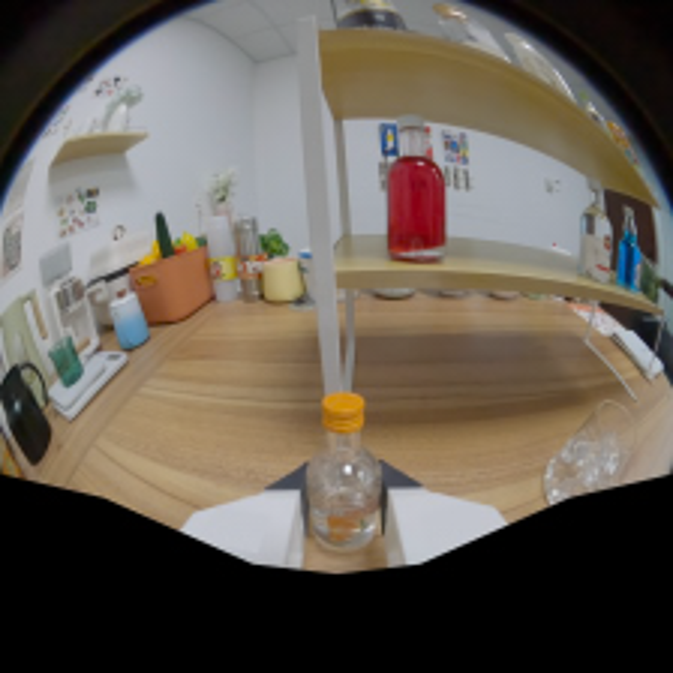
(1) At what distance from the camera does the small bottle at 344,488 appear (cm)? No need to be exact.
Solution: It's roughly 9 centimetres from the lens.
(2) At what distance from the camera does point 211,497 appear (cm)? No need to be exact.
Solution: It's roughly 17 centimetres from the lens.
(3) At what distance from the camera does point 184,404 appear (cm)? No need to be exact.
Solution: It's roughly 28 centimetres from the lens.
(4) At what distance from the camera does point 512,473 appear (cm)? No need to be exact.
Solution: It's roughly 17 centimetres from the lens.
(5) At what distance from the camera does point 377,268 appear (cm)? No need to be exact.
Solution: It's roughly 14 centimetres from the lens.
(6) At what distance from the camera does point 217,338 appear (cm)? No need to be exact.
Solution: It's roughly 44 centimetres from the lens.
